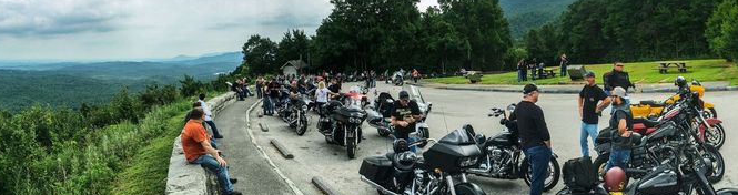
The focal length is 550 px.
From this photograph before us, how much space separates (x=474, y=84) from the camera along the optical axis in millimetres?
32927

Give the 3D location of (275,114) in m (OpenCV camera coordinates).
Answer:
(-3.52, 0.64, 20.17)

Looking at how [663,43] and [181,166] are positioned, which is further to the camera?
[663,43]

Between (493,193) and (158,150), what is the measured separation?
24.7ft

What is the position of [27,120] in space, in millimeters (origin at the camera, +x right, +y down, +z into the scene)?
(-12670, 843, 19457)

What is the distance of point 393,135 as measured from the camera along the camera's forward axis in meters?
12.5

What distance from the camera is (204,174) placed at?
7669 mm

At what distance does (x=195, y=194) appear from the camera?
21.2ft

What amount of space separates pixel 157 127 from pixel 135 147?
360 centimetres

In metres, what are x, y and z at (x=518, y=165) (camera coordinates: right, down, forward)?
(2.20, 1.02, 8.38)

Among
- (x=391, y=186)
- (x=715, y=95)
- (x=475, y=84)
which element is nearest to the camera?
(x=391, y=186)

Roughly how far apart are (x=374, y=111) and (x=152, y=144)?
219 inches

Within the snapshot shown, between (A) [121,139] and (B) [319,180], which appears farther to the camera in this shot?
(A) [121,139]

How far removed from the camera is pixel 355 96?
571 inches

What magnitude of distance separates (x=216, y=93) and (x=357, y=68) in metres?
26.3

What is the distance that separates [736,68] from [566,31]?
51381 millimetres

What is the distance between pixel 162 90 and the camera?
104 feet

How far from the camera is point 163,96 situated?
3000 centimetres

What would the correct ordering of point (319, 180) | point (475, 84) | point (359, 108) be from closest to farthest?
point (319, 180) < point (359, 108) < point (475, 84)

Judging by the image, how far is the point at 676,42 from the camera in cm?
6109

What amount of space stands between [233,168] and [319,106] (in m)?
6.08

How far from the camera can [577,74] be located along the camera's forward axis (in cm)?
2799

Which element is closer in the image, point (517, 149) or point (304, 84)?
point (517, 149)
